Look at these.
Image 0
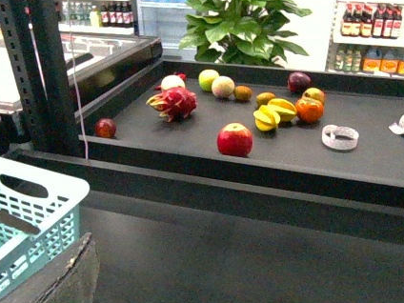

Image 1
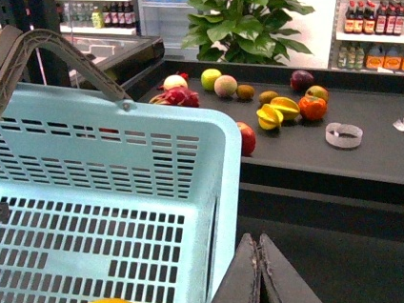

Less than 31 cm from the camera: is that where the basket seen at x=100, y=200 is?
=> No.
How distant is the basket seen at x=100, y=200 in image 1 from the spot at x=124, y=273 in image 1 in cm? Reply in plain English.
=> A straight line from the spot at x=124, y=273 in image 1 to the basket seen at x=100, y=200 in image 1 would be 11.2 cm long.
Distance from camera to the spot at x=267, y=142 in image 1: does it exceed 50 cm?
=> Yes.
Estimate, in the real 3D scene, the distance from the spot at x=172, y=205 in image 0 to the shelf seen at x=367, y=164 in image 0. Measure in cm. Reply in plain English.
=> The distance separating the spot at x=172, y=205 in image 0 and the shelf seen at x=367, y=164 in image 0 is roughly 51.2 cm.
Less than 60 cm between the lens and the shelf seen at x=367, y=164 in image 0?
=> No.
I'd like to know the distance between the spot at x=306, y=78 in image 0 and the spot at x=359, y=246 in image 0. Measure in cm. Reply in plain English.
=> A string stretched from the spot at x=306, y=78 in image 0 to the spot at x=359, y=246 in image 0 would measure 81.0 cm.
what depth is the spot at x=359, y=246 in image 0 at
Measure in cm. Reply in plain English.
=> From the look of it, the spot at x=359, y=246 in image 0 is 70.9 cm from the camera.
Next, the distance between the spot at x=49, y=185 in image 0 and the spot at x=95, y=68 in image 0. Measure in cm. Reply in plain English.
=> Measured point to point, the spot at x=49, y=185 in image 0 and the spot at x=95, y=68 in image 0 are 72.1 cm apart.
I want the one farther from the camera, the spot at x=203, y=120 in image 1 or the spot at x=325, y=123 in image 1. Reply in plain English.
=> Of the pair the spot at x=203, y=120 in image 1 and the spot at x=325, y=123 in image 1, the one farther out is the spot at x=325, y=123 in image 1.
